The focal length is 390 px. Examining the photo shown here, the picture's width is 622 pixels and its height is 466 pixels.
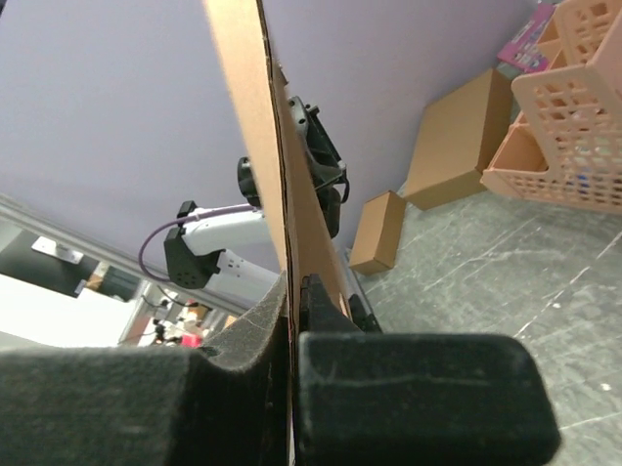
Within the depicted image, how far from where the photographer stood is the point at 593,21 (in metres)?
0.343

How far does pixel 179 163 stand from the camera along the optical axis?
856mm

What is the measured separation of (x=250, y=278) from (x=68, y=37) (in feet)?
1.844

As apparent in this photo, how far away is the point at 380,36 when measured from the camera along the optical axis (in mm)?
826

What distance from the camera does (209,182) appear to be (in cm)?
88.7

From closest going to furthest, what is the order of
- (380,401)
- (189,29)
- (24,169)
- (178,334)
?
1. (380,401)
2. (189,29)
3. (24,169)
4. (178,334)

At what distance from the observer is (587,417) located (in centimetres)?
41.1

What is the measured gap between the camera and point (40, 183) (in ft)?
2.702

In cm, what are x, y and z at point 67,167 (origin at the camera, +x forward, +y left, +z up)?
(81.8, 51.6, 13.9)

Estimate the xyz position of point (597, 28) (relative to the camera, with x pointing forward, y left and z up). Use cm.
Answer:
(34.9, -26.7, 19.1)

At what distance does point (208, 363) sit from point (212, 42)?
0.843 m

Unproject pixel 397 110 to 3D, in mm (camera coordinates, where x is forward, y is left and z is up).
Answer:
(905, -205, 290)

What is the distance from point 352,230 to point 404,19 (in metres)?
0.511

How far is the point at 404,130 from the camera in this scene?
36.54 inches

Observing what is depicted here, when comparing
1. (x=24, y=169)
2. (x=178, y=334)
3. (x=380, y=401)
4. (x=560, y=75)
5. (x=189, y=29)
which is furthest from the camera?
(x=178, y=334)

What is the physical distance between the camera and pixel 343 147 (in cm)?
92.6

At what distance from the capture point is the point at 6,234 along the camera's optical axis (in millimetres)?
978

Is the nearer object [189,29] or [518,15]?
[189,29]

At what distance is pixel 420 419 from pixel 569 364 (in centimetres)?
53.6

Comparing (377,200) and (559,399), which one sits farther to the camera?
(377,200)

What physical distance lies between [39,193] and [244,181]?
598mm

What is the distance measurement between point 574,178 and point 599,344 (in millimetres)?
199

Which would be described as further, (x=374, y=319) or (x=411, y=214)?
(x=411, y=214)
